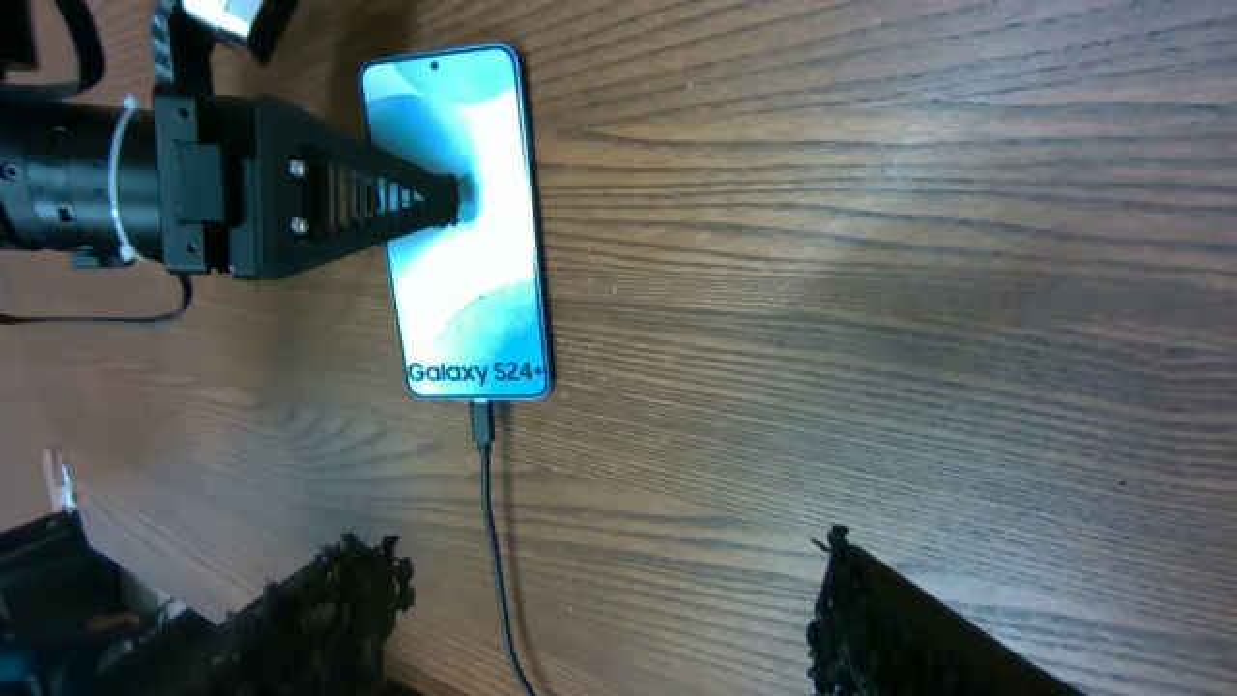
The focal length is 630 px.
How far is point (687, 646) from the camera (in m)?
0.30
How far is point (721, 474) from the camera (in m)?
0.27
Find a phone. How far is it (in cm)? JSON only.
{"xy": [439, 95], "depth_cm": 27.8}
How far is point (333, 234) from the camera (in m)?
0.24
